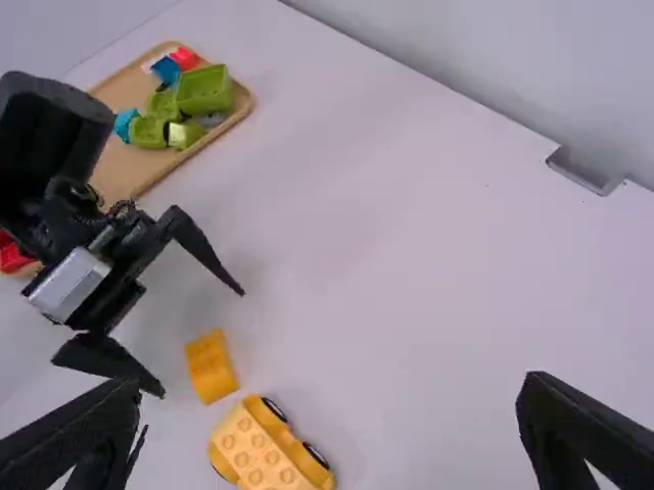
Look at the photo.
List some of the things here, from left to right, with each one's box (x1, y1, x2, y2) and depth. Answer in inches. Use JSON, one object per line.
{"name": "wooden tray", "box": [7, 41, 254, 278], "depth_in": 20.8}
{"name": "green toy block", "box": [129, 116, 168, 148], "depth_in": 20.6}
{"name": "green toy block", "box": [146, 90, 182, 121], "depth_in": 21.4}
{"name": "blue toy block", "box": [151, 55, 182, 87], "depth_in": 23.2}
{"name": "green toy block", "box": [169, 120, 207, 149], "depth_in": 19.7}
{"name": "red toy block", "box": [170, 47, 200, 70], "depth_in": 23.7}
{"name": "green toy block", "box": [176, 64, 233, 115], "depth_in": 20.9}
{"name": "orange toy block", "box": [185, 329, 238, 404], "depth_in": 13.3}
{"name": "yellow toy car", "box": [208, 395, 335, 490], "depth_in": 11.2}

